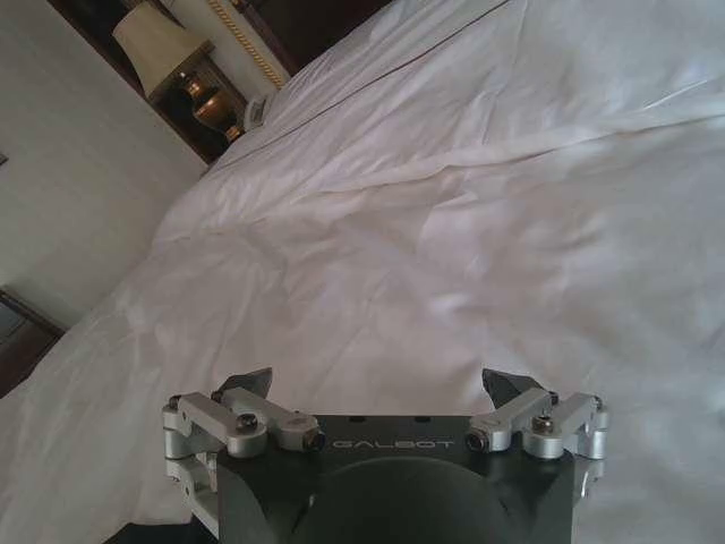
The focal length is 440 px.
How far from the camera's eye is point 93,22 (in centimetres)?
294.4

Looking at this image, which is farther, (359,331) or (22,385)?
(22,385)

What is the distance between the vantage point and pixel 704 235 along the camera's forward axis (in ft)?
0.74

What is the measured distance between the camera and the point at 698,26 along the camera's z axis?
286mm

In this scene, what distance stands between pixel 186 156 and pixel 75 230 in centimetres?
95.3

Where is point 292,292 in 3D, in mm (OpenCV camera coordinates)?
(-65, 18, 445)

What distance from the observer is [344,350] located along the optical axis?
1.095ft

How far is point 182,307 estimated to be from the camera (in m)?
0.69

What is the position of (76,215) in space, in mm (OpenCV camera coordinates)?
(-1935, -410, 3032)

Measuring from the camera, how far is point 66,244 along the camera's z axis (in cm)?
300.1

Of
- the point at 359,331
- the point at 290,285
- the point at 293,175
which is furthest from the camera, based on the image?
the point at 293,175

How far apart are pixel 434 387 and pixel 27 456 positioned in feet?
2.38

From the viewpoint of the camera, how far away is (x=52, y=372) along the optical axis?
1002 millimetres

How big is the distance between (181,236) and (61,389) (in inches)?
21.21

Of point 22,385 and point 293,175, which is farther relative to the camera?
point 22,385

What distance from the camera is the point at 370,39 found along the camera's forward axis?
1149 millimetres

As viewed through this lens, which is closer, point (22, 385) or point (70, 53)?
point (22, 385)

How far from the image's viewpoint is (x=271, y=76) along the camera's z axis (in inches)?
85.75

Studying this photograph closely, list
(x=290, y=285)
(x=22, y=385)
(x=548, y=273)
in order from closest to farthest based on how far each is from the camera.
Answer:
(x=548, y=273)
(x=290, y=285)
(x=22, y=385)

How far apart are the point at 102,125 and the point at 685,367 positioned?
3671 mm

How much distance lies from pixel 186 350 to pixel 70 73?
3326 mm

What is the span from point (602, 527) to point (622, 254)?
0.15 metres

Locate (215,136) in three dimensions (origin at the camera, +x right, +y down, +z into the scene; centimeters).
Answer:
(-108.1, -105.9, 337.2)
